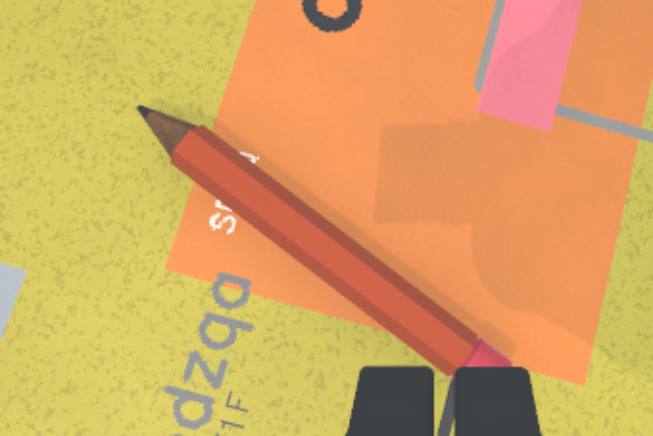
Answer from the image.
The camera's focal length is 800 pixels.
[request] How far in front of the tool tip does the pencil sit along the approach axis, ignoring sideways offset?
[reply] Approx. 6.4 centimetres.
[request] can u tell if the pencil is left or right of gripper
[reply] Left.
